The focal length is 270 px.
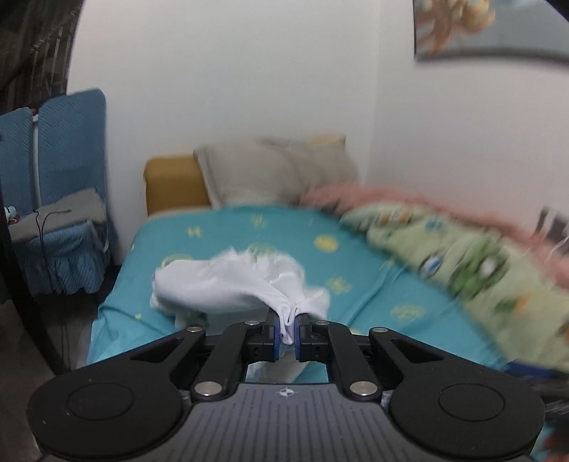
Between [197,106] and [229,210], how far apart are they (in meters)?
0.53

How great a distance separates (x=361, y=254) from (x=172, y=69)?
105.2 cm

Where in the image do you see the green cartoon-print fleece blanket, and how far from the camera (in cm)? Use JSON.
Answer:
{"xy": [462, 269], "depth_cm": 52.0}

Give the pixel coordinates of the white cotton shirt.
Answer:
[231,284]

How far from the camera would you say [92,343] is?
1.163ft

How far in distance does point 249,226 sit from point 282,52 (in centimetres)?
86.7

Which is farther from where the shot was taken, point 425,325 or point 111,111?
point 111,111

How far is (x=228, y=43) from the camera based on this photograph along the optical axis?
0.89m

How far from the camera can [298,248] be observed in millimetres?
690

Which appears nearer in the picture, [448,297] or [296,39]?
[448,297]

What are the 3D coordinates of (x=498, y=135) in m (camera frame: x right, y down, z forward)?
(0.732, -0.389, 0.638)

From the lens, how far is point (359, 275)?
595 mm

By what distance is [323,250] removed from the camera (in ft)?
2.31

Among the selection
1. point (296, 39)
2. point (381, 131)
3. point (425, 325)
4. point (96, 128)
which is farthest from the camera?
point (381, 131)

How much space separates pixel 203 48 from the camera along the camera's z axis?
33.91 inches

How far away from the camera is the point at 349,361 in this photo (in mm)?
74

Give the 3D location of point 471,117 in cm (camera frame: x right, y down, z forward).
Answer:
(69.1, -48.9, 73.0)

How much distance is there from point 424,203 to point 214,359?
892 millimetres

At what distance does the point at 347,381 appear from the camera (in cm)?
6.2
